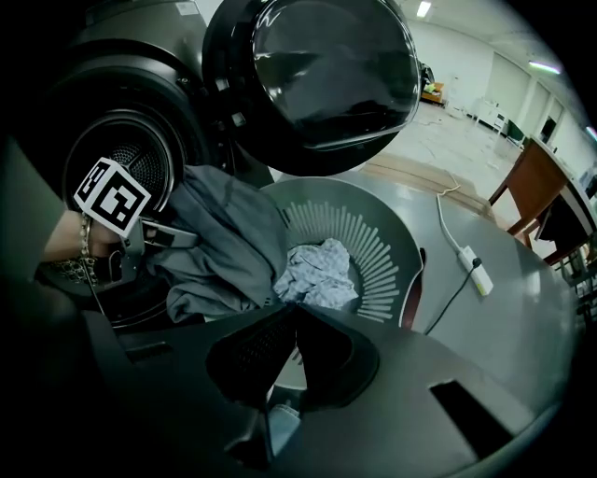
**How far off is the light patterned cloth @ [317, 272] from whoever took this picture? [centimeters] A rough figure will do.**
Roughly 40 cm.

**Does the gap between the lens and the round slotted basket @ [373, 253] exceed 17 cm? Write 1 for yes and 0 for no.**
1

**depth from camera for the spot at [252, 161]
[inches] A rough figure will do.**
I'd say 13 in.

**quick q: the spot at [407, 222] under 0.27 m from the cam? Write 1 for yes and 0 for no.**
0

